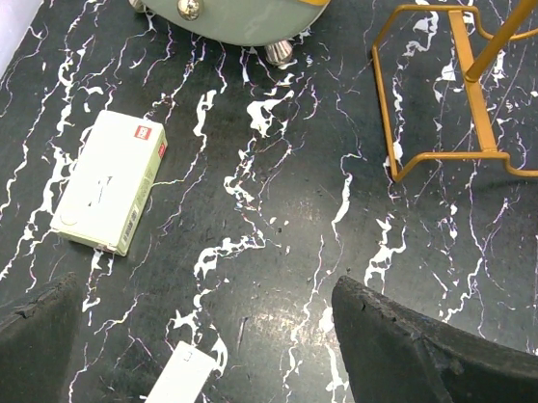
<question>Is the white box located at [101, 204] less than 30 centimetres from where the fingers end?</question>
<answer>Yes.</answer>
